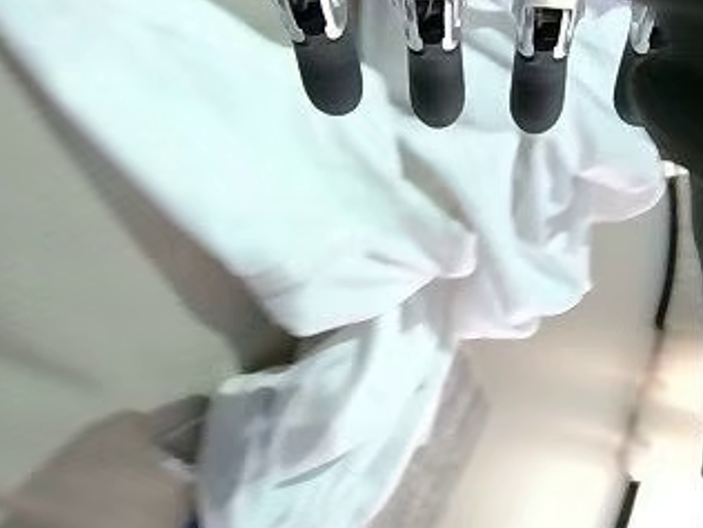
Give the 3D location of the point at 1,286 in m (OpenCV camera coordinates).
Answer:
(-0.117, 0.008, 0.261)

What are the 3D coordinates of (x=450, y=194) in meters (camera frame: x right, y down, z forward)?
(0.041, -0.029, 0.284)

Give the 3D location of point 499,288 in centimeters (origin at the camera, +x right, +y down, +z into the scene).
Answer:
(6.9, 1.1, 31.7)

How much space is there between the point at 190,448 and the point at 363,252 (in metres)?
0.119

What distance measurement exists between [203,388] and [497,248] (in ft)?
0.449

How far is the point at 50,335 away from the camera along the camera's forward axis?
0.273 metres

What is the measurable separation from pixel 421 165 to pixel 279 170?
60mm

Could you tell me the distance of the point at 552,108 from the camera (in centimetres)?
15.3

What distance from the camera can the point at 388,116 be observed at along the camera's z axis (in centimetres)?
27.9

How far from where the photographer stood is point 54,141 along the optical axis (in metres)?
0.245

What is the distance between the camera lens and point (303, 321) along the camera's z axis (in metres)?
0.269

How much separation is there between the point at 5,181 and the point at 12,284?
0.037 meters

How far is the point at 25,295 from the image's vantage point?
264 millimetres

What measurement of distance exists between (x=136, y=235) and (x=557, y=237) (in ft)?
0.656

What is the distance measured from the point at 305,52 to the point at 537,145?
19.2 centimetres

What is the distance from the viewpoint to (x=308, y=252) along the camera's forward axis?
260mm

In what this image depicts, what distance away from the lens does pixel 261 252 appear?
0.837 feet

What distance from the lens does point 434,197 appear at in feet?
0.933
